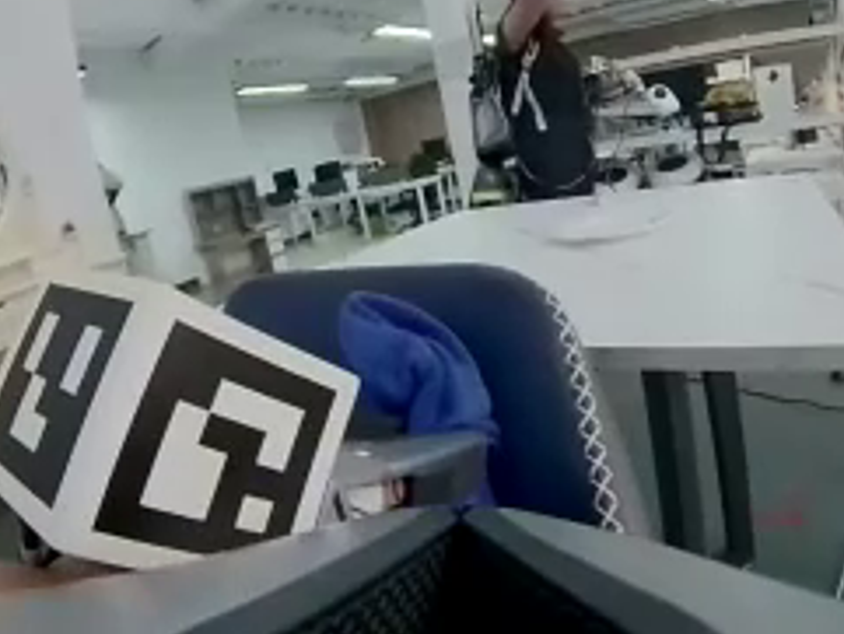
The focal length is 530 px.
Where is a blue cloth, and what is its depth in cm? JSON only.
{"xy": [422, 376], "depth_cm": 25.9}
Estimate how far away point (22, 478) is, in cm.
10.5
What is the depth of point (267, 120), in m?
5.85
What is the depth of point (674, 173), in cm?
271.4
